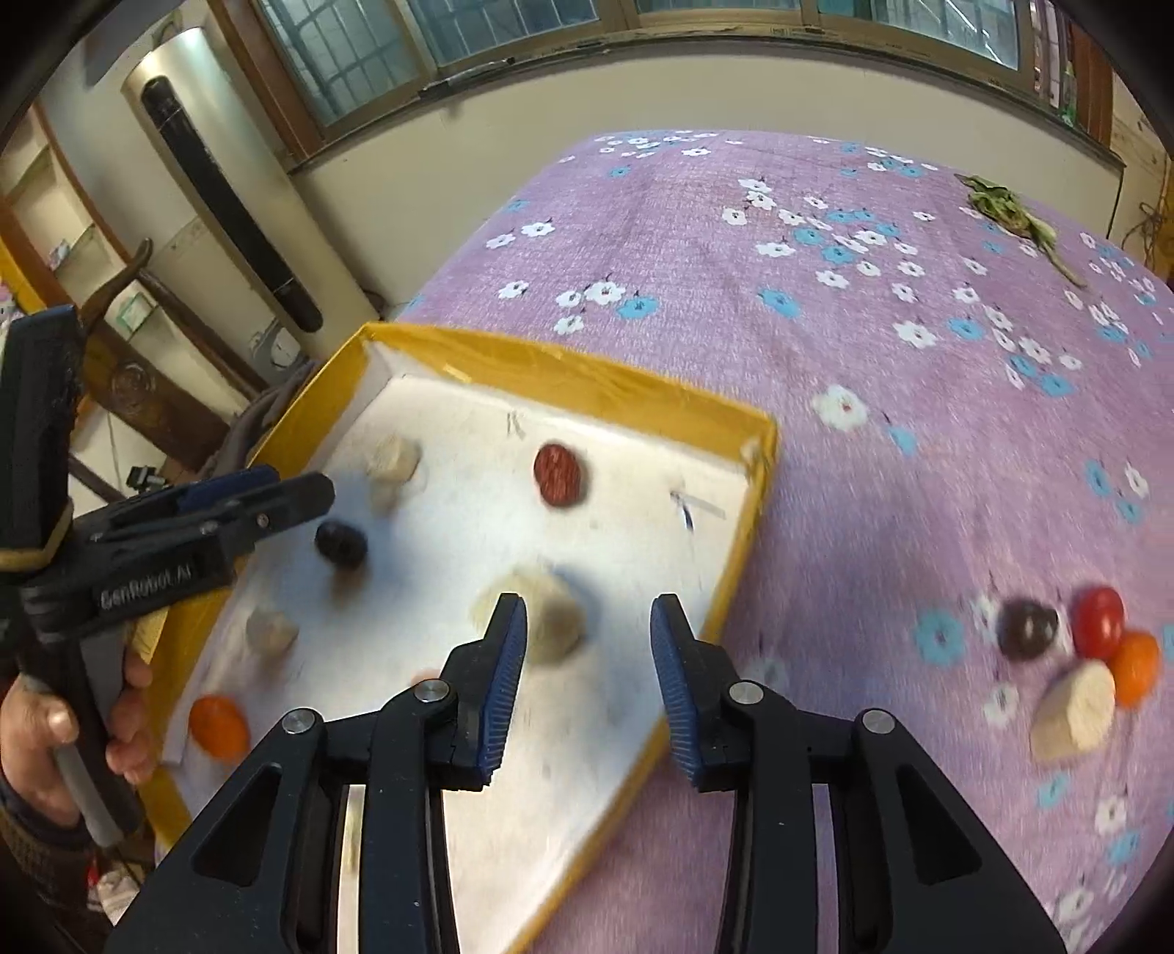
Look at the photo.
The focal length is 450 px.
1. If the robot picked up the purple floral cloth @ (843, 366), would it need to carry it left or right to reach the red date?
left
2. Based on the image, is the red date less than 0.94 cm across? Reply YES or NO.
NO
